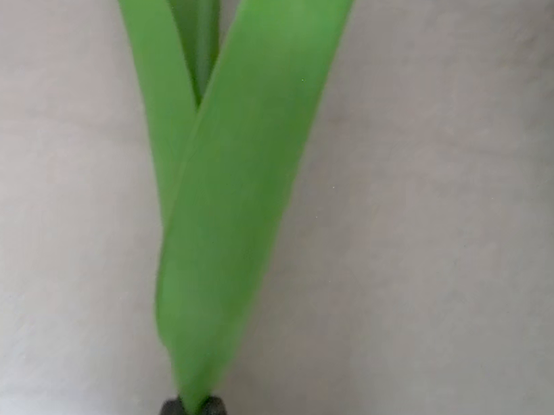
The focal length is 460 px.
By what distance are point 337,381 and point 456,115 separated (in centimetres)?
6.2

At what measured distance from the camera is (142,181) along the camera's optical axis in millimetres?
104

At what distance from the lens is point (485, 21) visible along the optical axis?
0.357 feet

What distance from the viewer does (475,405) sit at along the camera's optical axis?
115 millimetres

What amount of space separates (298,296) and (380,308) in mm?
18

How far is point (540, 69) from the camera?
11.1 centimetres

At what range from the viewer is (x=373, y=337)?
4.41 inches

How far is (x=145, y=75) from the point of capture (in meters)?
0.086

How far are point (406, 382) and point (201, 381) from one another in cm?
5.2

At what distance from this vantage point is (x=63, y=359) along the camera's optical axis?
10.5 centimetres

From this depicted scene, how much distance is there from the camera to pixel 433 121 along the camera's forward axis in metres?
0.110

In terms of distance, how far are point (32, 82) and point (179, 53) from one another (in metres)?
0.043

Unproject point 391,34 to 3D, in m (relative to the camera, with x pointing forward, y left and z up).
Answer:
(0.107, -0.025, 0.037)

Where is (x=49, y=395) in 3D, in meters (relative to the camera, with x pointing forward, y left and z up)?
(0.106, 0.055, -0.043)

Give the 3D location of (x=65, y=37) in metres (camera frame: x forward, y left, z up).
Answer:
(0.099, 0.050, 0.038)

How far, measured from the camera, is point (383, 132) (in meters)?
0.109

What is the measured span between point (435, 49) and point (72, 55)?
83 mm

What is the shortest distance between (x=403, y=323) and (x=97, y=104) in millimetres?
85
